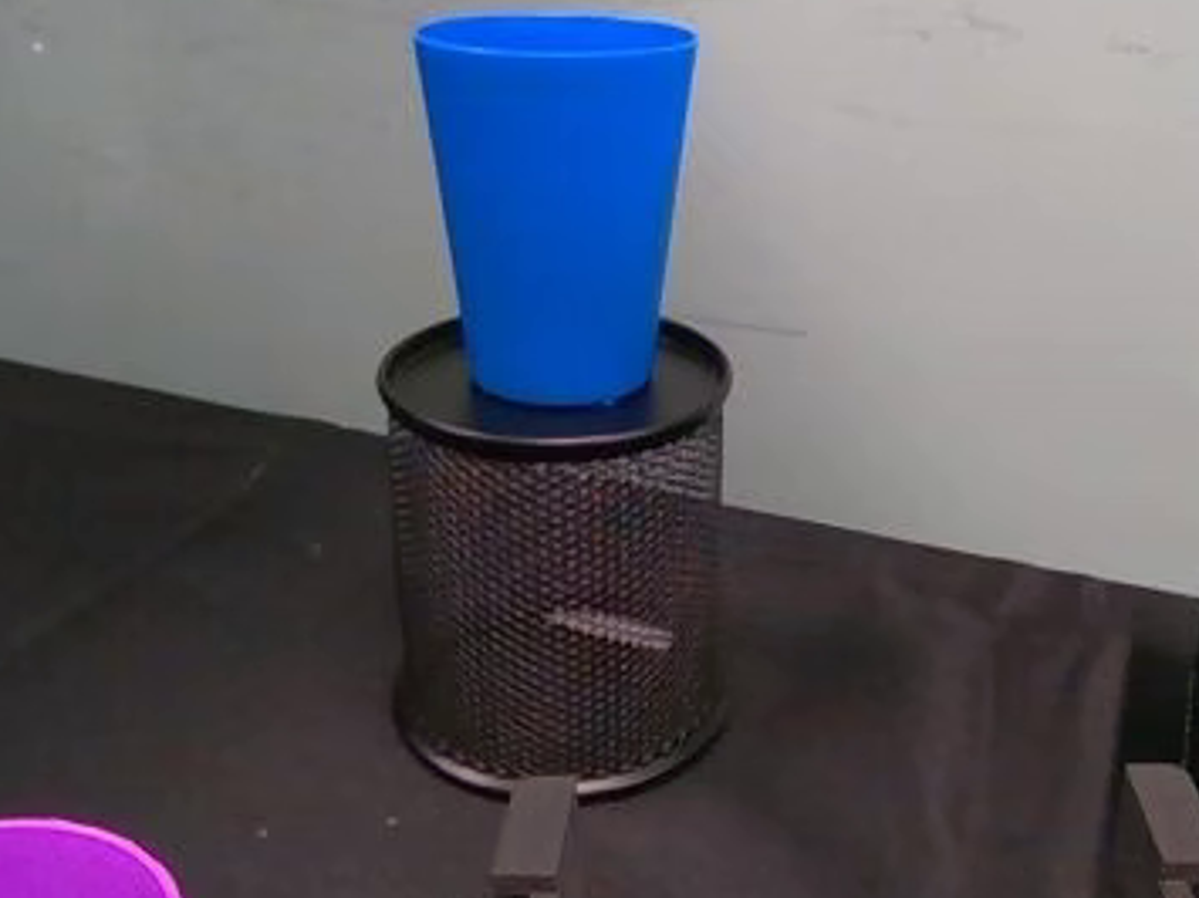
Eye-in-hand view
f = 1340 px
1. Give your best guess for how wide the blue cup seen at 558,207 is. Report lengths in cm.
Edge to edge, the blue cup seen at 558,207 spans 5.2 cm.
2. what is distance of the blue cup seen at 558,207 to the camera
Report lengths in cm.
As far as I can tell, the blue cup seen at 558,207 is 28.0 cm from the camera.
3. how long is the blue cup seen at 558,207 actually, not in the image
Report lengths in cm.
The span of the blue cup seen at 558,207 along its longest direction is 9.6 cm.
